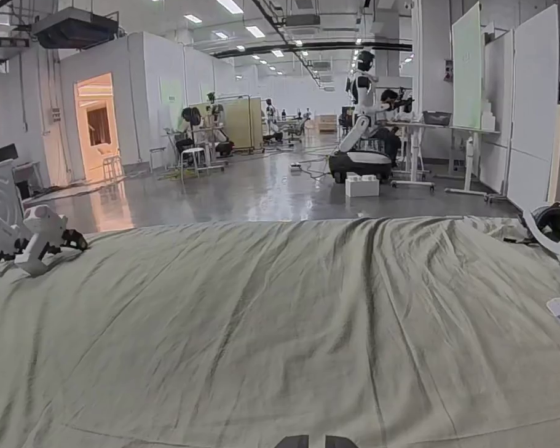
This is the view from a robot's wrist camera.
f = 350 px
The real-world distance between point <552, 59> and point <65, 183> is approximately 7.94 metres.
The segment joining point <145, 200> and point <124, 31> has a length of 4.48 metres.
The estimated depth of point <552, 59> from the camera is 1.85 metres.
Looking through the camera, point <65, 183> is about 6.60 metres away.
The camera is separated from point <145, 200> by 4.45 metres.
The depth of point <503, 21> is 5.04 metres.
Point <124, 31> lies at roughly 6.32 metres from the camera.
